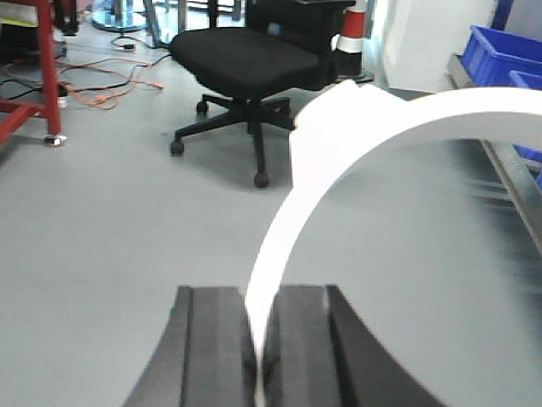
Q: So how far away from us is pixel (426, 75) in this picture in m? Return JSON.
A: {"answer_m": 2.82}
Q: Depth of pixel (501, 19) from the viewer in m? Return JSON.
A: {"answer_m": 2.57}
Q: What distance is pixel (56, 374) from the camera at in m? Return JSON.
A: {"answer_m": 1.38}
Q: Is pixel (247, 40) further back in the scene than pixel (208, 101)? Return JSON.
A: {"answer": false}
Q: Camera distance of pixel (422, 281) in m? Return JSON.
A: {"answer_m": 1.84}
